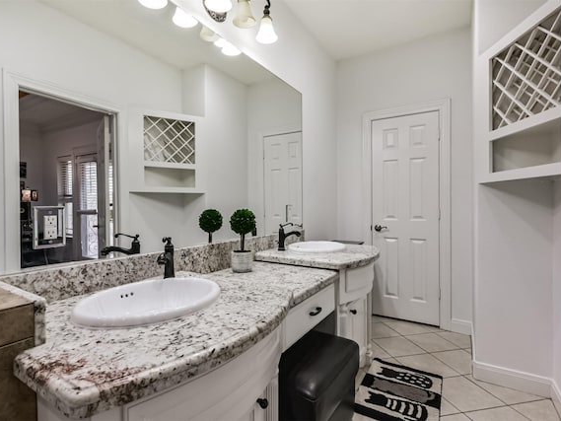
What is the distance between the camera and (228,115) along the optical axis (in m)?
1.76

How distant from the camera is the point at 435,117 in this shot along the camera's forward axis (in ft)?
9.34

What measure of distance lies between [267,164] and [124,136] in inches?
40.7

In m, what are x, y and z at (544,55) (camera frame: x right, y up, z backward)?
(1.43, 0.84, -1.67)

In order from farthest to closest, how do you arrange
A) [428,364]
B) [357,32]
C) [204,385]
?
[357,32]
[428,364]
[204,385]

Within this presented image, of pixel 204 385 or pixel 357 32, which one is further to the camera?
pixel 357 32

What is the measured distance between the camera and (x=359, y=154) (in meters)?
3.22

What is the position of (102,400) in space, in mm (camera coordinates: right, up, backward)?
(-304, -324, -500)

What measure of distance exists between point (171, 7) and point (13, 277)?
127 centimetres

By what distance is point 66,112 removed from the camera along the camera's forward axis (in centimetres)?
101

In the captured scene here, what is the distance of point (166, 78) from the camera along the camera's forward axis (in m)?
1.36

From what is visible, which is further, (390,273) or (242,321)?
(390,273)

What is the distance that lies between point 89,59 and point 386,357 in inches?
102

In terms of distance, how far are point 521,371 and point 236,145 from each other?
2269mm

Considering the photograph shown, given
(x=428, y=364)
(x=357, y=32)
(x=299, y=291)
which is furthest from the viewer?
(x=357, y=32)

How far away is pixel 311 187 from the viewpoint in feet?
8.60

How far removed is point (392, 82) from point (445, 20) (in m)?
0.62

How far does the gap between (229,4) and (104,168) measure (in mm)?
1006

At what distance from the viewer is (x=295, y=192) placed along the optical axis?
2.34 metres

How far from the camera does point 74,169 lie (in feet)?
3.42

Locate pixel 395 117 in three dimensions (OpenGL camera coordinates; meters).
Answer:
(1.15, 0.92, -3.02)

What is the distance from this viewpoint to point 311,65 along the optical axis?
2.73m

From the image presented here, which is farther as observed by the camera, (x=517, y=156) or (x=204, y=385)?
(x=517, y=156)
